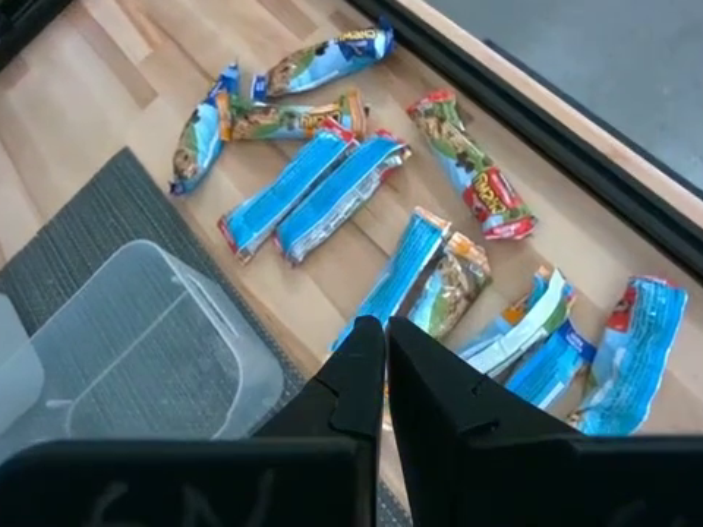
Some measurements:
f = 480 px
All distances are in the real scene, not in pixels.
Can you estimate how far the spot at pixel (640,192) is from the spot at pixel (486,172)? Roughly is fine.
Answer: 10 centimeters
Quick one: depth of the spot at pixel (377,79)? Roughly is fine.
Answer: 39 centimeters
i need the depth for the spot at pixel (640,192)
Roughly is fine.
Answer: 30 centimeters
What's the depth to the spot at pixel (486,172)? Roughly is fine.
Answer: 32 centimeters
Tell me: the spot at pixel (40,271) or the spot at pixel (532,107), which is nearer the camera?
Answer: the spot at pixel (532,107)
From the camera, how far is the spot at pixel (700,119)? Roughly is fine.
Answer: 112 centimeters
